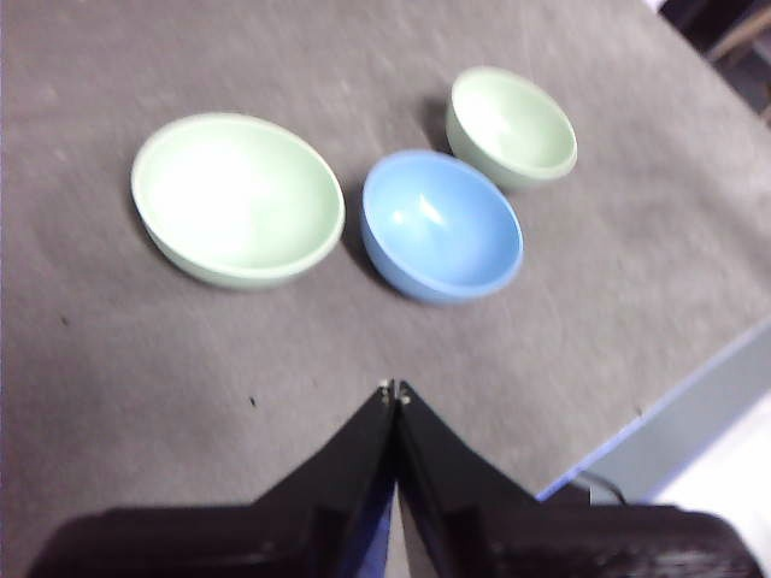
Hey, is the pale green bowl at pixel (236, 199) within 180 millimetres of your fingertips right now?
No.
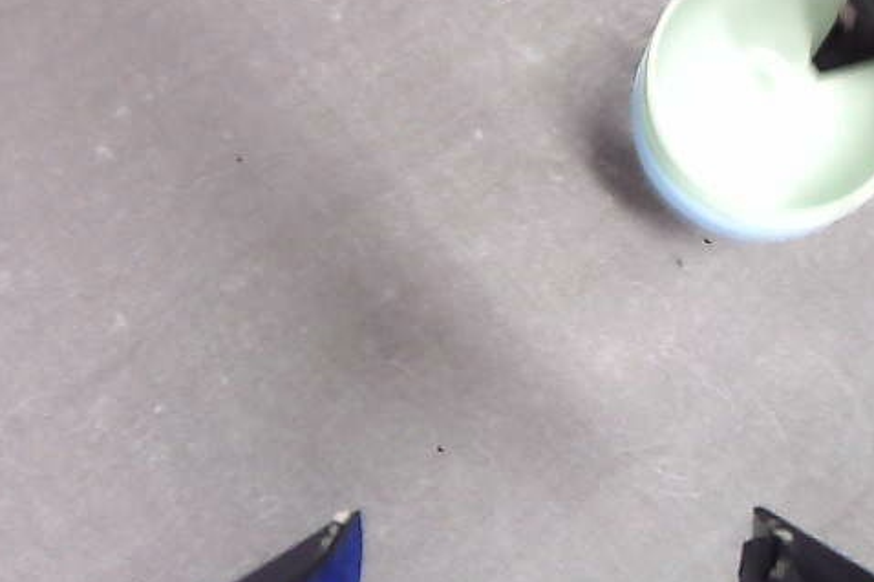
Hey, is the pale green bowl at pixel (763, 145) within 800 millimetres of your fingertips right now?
Yes.
